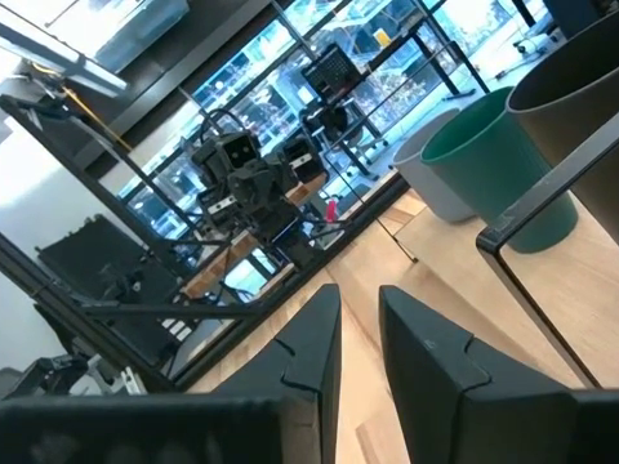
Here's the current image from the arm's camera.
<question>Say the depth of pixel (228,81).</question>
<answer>It's 435.0 cm away.</answer>
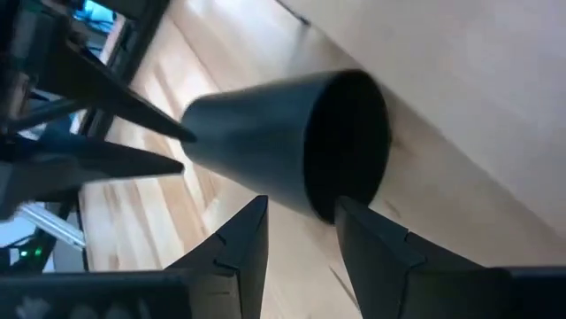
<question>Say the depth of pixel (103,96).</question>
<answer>It's 13.0 cm away.</answer>
